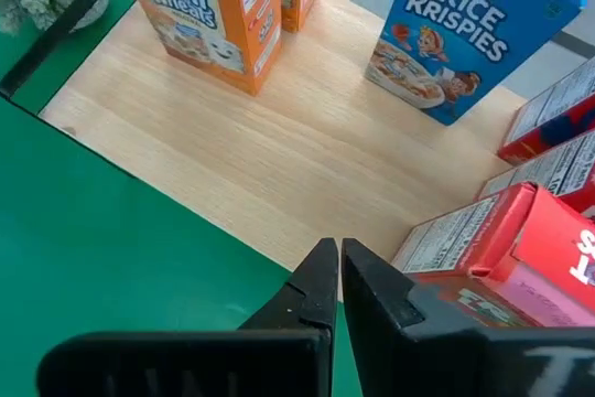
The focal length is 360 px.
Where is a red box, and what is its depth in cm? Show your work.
Location: (516, 242)
Edge pixels: (522, 312), (562, 202)
Apparent size = sqrt((562 - 522)^2 + (312 - 202)^2) = 117 px
True size: about 3.8 cm
Depth = focal length * true size / apparent size = 360 * 3.8 / 117 = 11.7 cm
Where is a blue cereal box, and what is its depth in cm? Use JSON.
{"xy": [454, 43], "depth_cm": 18.9}
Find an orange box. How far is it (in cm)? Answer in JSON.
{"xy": [295, 15], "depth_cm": 24.5}
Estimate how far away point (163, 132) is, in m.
0.24
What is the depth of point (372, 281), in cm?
7.6
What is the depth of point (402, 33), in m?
0.20
